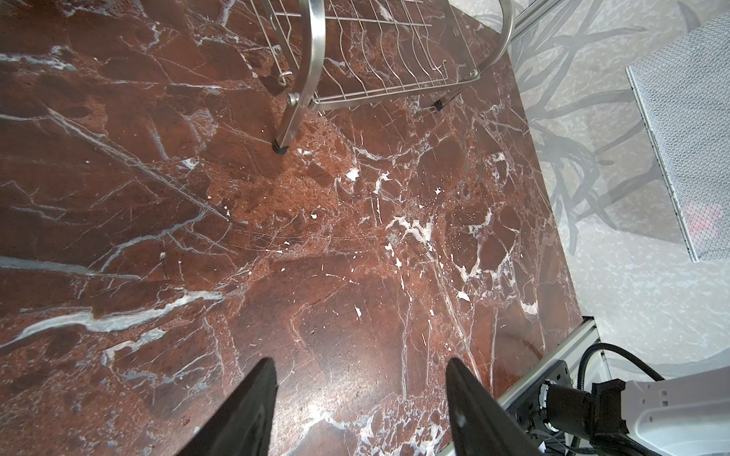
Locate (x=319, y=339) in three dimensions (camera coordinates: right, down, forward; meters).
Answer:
(-0.047, 0.107, 0.267)

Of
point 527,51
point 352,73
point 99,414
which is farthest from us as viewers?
point 527,51

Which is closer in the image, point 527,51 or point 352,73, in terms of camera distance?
point 352,73

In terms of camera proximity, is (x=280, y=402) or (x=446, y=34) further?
(x=446, y=34)

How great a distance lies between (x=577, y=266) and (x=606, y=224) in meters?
0.114

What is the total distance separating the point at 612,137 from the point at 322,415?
0.770 meters

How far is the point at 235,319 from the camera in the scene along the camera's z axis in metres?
0.231

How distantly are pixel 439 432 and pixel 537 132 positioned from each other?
71.0 cm

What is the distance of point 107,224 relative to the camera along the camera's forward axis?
19.8 centimetres

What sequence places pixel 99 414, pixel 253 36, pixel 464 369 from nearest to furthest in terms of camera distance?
pixel 464 369 → pixel 99 414 → pixel 253 36

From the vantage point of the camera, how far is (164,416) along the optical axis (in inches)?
7.64

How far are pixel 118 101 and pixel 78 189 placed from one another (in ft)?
0.251

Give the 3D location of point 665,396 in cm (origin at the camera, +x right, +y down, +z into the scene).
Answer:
(35.4, 18.6, 30.6)

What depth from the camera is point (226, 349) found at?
0.732 ft

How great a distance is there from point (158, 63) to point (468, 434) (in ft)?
1.110

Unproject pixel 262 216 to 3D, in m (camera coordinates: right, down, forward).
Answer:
(-0.103, -0.011, 0.261)

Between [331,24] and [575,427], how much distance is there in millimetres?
662

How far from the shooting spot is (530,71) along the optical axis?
696 mm

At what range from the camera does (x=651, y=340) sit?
1.834 feet

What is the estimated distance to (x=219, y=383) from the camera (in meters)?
0.216

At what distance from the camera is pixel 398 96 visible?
0.291 metres

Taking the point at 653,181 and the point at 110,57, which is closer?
the point at 110,57

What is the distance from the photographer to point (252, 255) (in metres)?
0.249
